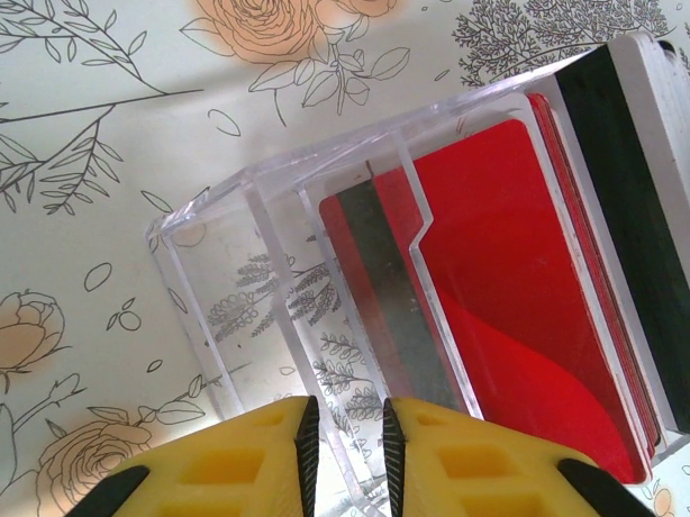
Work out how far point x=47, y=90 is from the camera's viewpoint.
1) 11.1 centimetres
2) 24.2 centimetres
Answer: 1) 11.1 centimetres
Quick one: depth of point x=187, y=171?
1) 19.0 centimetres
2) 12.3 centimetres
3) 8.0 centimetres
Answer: 2) 12.3 centimetres
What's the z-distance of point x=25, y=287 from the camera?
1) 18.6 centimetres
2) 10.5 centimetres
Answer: 2) 10.5 centimetres
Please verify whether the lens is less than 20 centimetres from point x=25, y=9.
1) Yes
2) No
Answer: 1) Yes
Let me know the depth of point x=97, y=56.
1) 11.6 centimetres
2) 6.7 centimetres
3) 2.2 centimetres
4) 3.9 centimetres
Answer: 1) 11.6 centimetres
